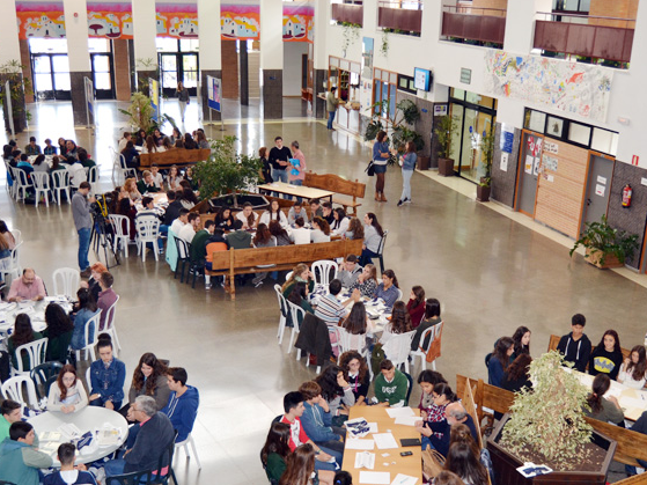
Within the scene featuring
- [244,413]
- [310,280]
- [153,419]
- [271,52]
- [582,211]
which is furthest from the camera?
[271,52]

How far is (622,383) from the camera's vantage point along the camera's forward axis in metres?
8.10

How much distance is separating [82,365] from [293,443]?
3972mm

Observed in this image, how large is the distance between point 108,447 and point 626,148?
33.8 ft

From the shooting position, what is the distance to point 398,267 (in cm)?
1306

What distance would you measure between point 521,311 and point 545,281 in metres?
1.51

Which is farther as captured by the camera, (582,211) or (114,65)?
(114,65)

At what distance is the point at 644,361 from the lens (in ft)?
26.1

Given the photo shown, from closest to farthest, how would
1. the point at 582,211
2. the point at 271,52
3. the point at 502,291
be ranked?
the point at 502,291 < the point at 582,211 < the point at 271,52

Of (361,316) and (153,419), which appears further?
(361,316)

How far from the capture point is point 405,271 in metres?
12.9

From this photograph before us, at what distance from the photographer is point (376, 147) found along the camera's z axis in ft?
56.3

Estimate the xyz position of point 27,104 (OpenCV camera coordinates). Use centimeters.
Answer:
(-1232, -573, 3016)

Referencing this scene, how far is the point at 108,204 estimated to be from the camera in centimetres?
1367

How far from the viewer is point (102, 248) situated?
13.9 metres

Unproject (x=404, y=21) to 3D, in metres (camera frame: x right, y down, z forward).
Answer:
(2.29, -6.27, 21.06)

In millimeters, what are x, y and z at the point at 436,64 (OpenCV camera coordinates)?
(2950, -4648, 19419)

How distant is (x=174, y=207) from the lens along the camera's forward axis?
42.7 feet

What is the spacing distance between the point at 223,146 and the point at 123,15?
14.6m

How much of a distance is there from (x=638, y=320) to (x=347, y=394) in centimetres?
582

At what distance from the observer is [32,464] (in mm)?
5775

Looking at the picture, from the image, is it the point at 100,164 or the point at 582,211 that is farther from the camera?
the point at 100,164

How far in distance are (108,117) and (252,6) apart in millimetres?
6878
